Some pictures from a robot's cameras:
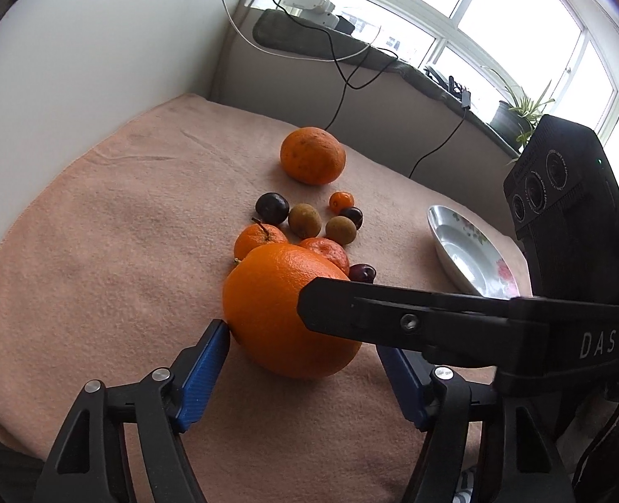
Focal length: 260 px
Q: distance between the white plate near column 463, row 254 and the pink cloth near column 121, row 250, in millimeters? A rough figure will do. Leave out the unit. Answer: 387
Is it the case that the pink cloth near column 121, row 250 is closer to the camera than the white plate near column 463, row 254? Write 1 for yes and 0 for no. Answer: 1
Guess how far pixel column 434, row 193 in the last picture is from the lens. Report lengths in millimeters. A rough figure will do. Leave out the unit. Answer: 443
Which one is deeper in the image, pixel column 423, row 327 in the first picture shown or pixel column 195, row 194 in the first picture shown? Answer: pixel column 195, row 194 in the first picture shown
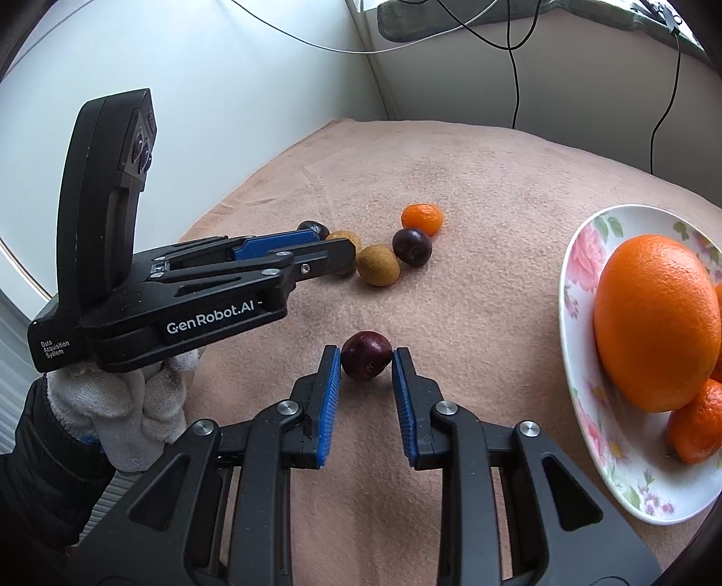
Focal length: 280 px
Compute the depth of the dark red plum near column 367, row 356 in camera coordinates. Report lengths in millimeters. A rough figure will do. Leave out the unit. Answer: 116
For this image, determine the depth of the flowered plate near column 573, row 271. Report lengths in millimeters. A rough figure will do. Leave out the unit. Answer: 101
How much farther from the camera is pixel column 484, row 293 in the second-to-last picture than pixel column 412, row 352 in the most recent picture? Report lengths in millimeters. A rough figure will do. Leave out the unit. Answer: 141
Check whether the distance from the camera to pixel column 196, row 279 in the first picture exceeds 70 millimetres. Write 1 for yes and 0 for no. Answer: 1
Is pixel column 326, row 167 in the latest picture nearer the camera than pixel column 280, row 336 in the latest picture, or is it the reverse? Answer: pixel column 280, row 336 in the latest picture
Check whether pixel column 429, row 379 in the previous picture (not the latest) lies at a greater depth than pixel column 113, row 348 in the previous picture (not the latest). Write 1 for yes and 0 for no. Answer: 0
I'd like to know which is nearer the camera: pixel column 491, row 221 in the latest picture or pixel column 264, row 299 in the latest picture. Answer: pixel column 264, row 299 in the latest picture
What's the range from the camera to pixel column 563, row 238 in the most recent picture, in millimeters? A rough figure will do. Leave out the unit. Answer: 146
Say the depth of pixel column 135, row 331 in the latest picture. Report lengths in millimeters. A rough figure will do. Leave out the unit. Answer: 66
